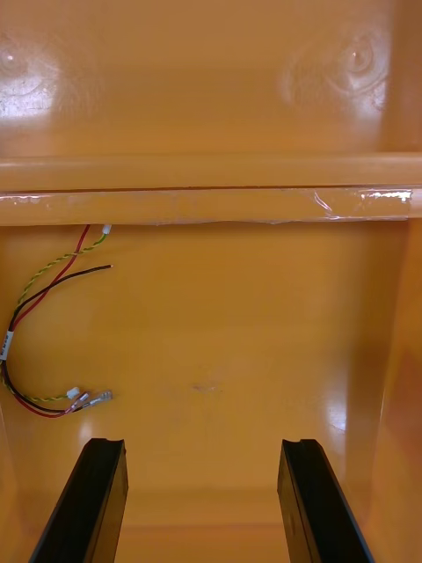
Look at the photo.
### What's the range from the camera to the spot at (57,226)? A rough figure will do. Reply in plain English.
Its depth is about 0.23m.

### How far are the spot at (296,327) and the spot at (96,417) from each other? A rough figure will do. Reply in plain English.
Roughly 0.17m in a straight line.

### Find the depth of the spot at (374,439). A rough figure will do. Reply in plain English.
Approximately 0.28m.

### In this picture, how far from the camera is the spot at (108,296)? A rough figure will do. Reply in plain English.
It's roughly 0.24m from the lens.

